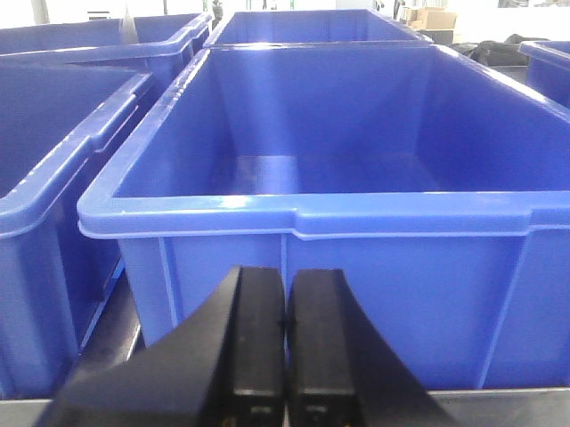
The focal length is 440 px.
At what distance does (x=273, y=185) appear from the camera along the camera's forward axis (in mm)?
615

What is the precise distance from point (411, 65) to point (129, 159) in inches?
19.17

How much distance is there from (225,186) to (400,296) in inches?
14.59

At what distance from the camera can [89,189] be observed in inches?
10.04

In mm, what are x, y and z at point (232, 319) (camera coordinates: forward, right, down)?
(90, -9, 26)

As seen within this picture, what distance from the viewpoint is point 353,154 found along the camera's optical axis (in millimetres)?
701

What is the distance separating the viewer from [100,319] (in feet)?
1.148

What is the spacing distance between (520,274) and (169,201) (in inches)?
8.32

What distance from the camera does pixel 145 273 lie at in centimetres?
26.4

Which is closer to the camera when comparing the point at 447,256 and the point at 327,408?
the point at 327,408

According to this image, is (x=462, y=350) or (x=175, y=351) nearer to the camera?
(x=175, y=351)

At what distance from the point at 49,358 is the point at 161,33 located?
2.301 feet

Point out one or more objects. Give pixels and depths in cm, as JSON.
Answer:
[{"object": "open blue bin", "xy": [356, 214], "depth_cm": 23.6}]

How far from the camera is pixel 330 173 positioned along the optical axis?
647mm

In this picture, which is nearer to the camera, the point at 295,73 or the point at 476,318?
the point at 476,318

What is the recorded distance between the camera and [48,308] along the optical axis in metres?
0.289

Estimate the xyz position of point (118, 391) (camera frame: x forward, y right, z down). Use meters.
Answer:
(0.061, -0.021, 0.027)

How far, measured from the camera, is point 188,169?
0.434 meters
